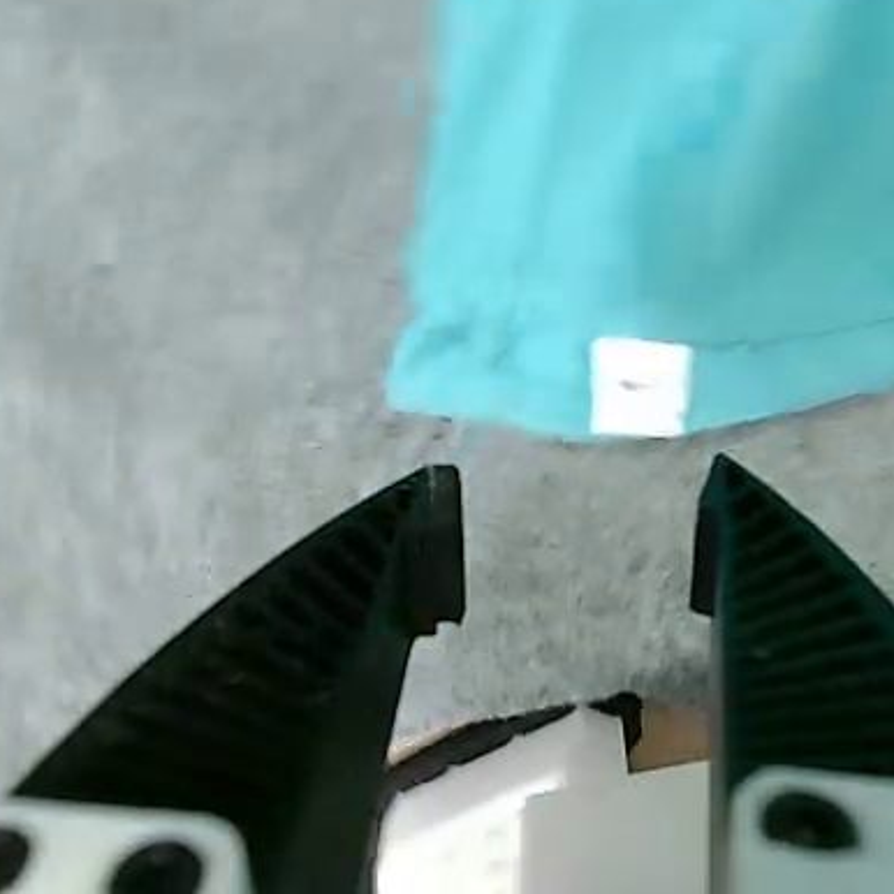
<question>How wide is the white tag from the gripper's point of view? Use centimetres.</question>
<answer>1.7 centimetres</answer>
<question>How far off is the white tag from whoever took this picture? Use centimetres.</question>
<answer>19.2 centimetres</answer>
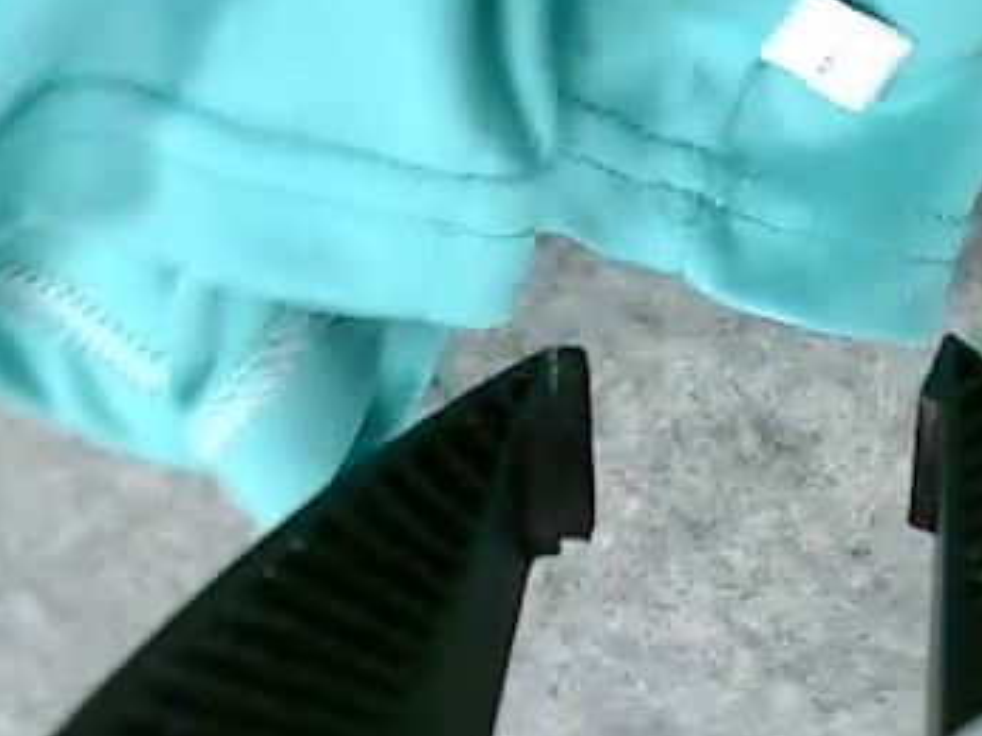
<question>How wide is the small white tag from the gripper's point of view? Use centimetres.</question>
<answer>1.6 centimetres</answer>
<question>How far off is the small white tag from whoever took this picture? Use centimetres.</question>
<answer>16.6 centimetres</answer>
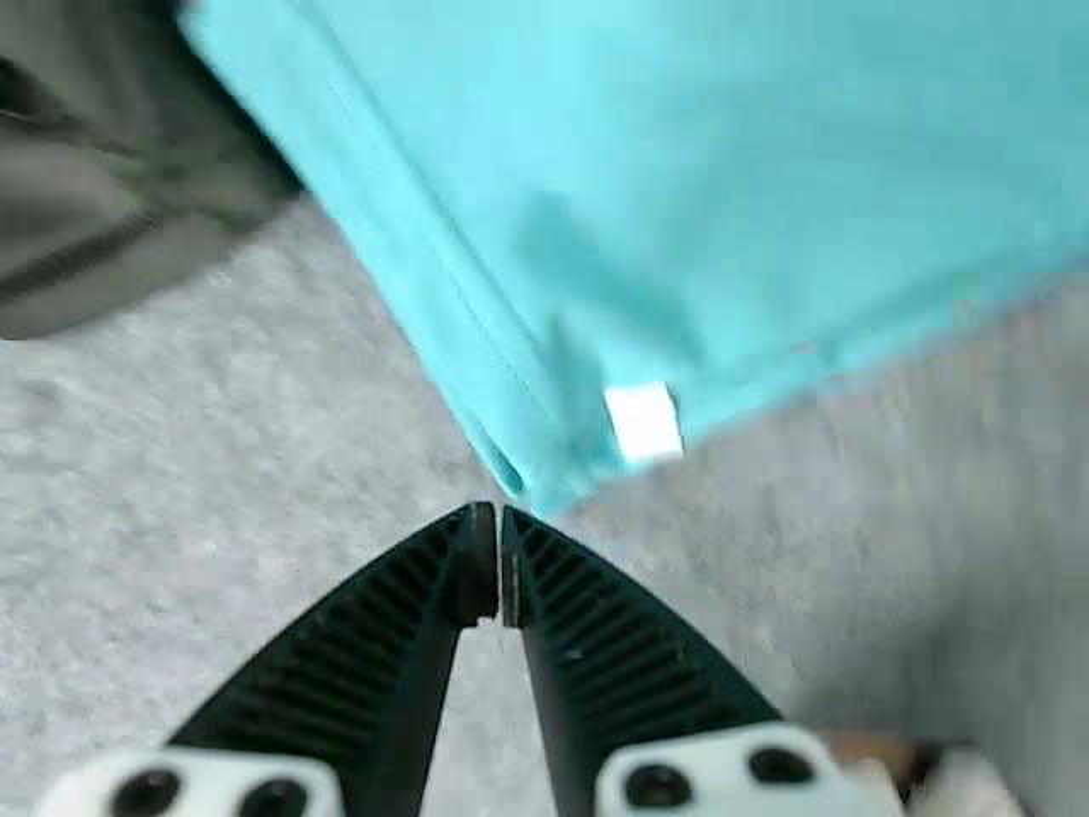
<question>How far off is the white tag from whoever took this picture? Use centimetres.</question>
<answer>18.7 centimetres</answer>
